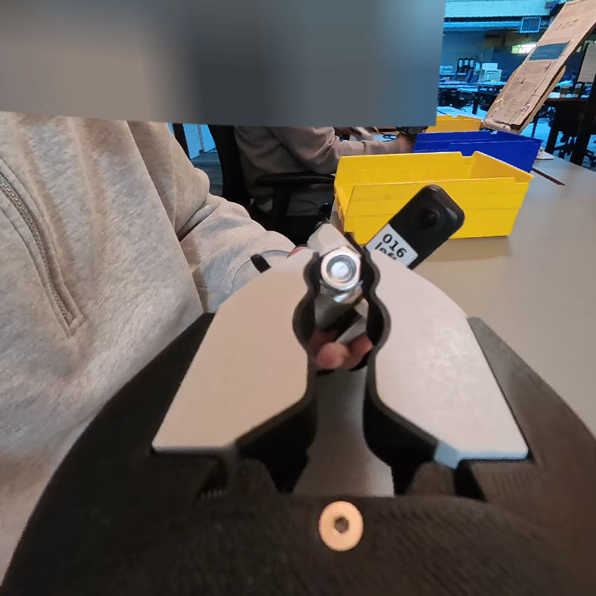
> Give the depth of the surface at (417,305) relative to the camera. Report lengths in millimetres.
97 mm or so.
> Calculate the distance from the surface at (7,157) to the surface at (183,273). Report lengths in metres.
Estimated: 0.139 m.
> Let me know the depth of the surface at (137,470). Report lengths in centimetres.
I'd estimate 6.7 cm.
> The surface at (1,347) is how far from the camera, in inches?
Approximately 7.6 in.
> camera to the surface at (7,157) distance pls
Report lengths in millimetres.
About 208 mm from the camera.
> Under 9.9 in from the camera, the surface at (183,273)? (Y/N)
N
